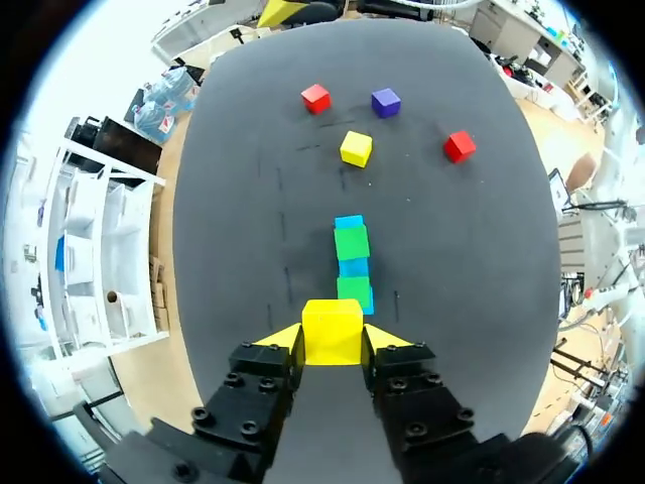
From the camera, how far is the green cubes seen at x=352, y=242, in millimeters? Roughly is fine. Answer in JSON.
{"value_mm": 196}
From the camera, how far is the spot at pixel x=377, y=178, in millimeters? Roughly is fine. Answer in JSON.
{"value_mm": 257}
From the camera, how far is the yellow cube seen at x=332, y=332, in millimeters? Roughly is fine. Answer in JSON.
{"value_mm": 100}
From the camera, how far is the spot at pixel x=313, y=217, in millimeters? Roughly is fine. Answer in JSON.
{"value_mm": 264}
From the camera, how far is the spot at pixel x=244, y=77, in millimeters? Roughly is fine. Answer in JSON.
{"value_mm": 308}
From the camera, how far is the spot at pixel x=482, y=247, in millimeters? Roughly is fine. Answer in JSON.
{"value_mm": 232}
